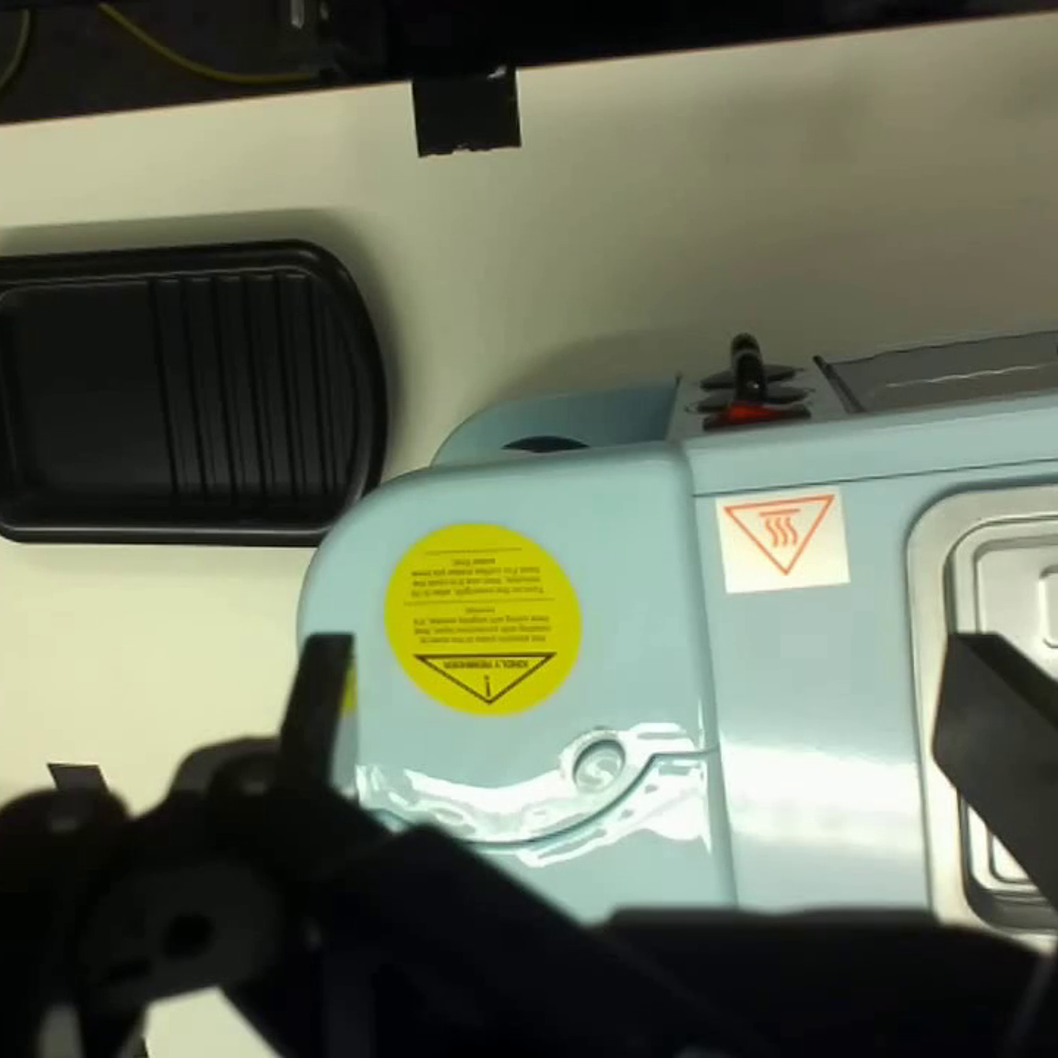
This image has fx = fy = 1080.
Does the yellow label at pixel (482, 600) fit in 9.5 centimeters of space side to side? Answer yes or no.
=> Yes.
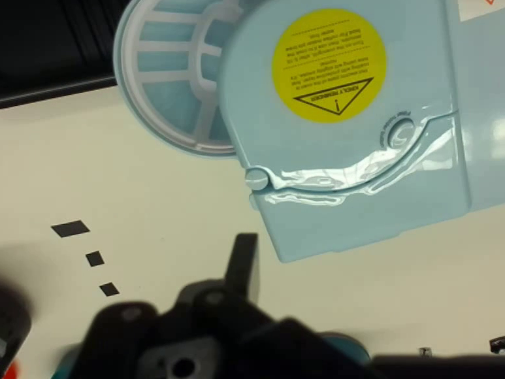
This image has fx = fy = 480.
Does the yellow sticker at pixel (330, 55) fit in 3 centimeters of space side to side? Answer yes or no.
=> No.
